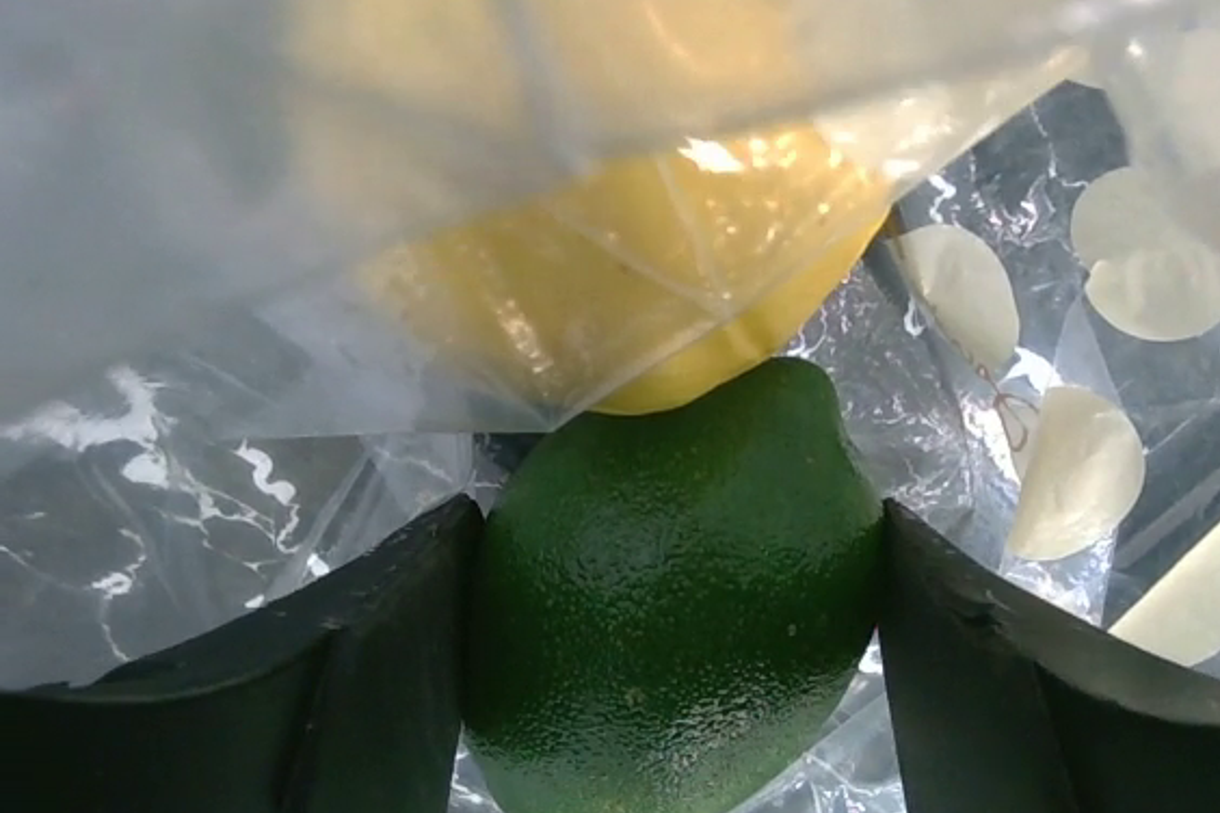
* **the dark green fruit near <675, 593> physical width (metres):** 0.065
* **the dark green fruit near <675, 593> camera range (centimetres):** 11.5
